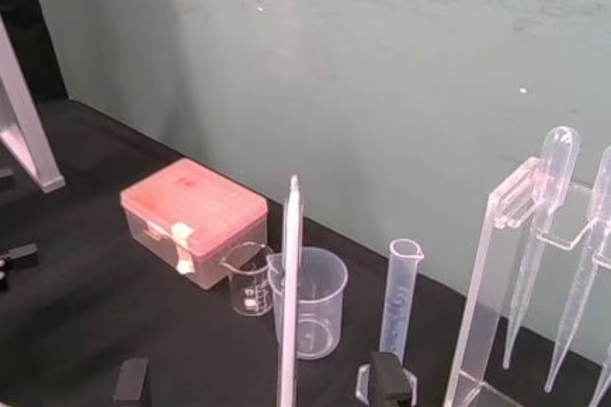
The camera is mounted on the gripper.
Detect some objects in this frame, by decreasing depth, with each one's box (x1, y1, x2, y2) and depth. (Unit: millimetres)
1. pink plastic box: [121, 159, 268, 289]; 489 mm
2. clear plastic beaker: [222, 241, 272, 316]; 456 mm
3. clear plastic beaker: [268, 247, 348, 359]; 416 mm
4. plastic transfer pipette: [503, 126, 580, 369]; 234 mm

